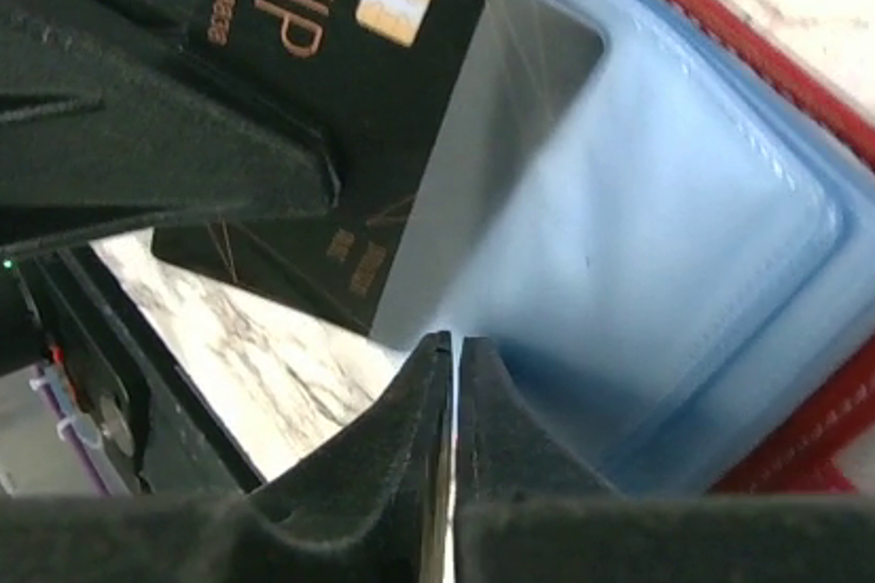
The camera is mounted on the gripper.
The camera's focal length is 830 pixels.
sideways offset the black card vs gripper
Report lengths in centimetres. left by 1.7 cm
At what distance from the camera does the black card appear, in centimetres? 11.4 cm
